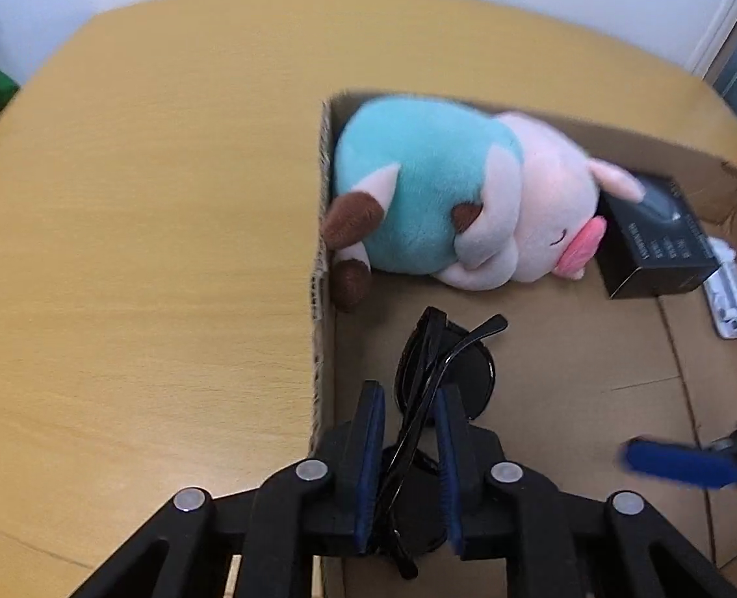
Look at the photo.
I want to know how far the surface at 164,161 is from the camera. Answer in millimeters.
Approx. 291 millimetres.
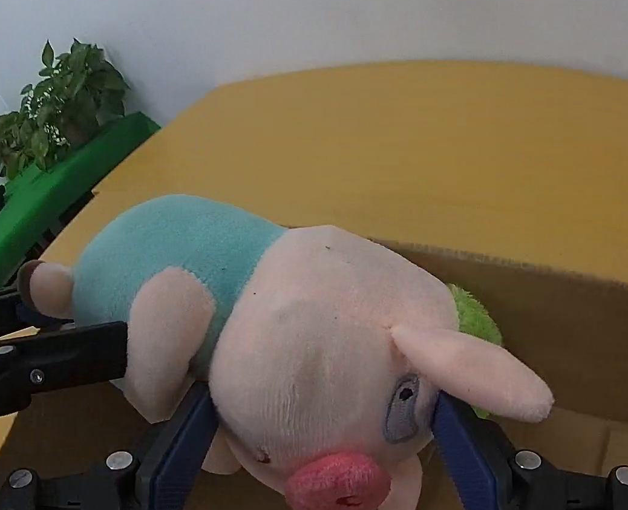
I want to know how far the surface at 457,25 is from the camera. Answer in millimeters.
Approx. 462 millimetres.
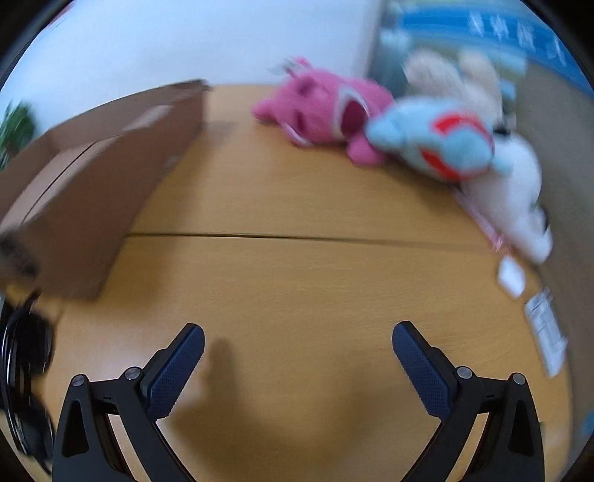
I want to know how far the surface at 159,229 is from the camera. Answer in millimeters.
Approx. 172 millimetres.
